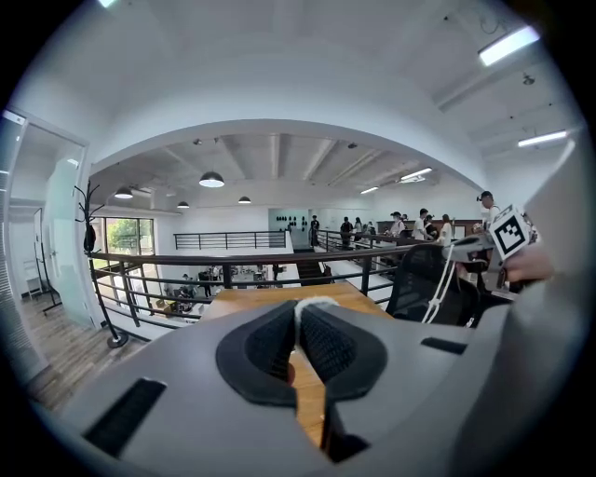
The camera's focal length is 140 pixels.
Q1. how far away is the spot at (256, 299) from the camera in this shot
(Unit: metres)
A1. 0.84

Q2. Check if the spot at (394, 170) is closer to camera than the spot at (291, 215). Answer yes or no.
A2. Yes

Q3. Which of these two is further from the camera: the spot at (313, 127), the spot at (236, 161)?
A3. spot at (236, 161)

